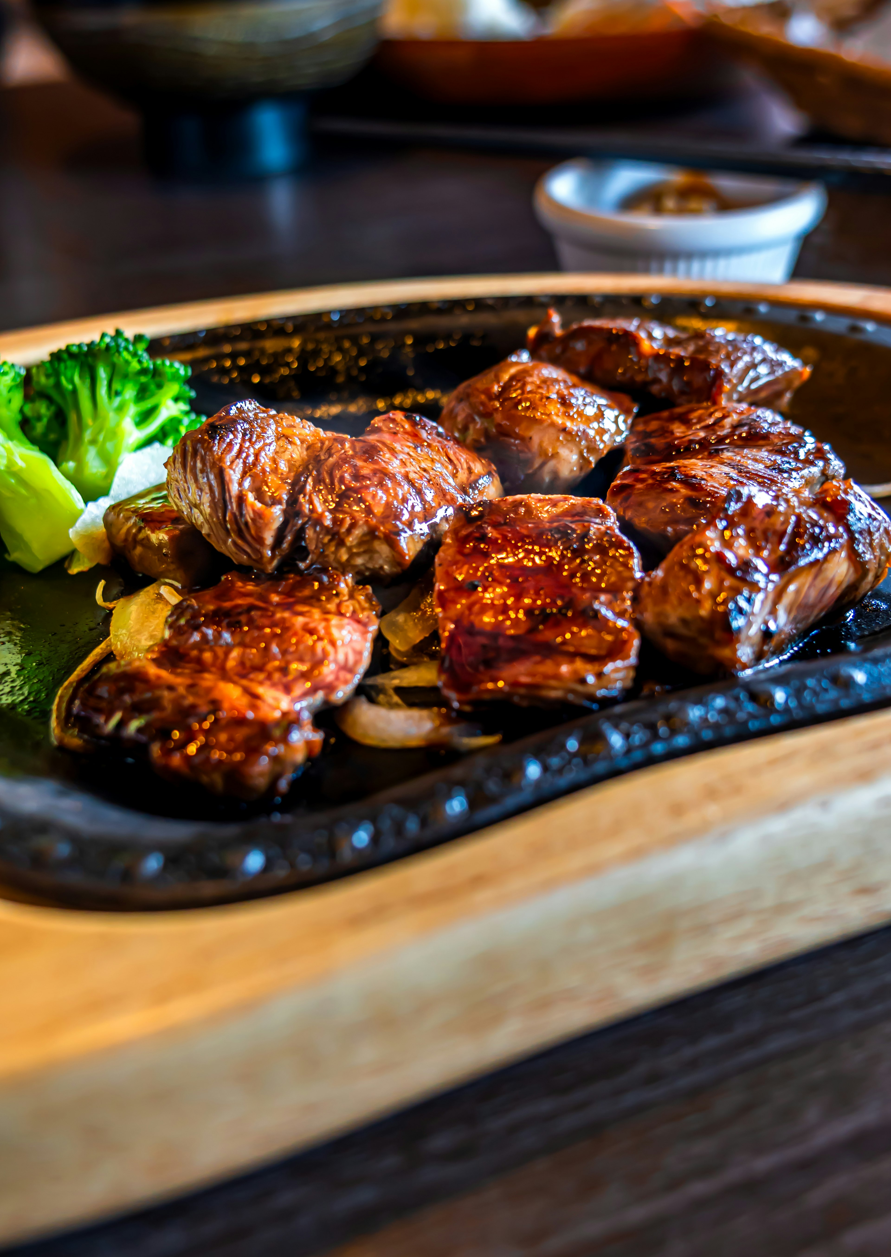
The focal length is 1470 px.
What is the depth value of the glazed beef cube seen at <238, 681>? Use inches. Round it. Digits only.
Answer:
9
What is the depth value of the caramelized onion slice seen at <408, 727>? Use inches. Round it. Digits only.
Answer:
9
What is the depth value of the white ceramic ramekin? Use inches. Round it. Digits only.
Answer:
16
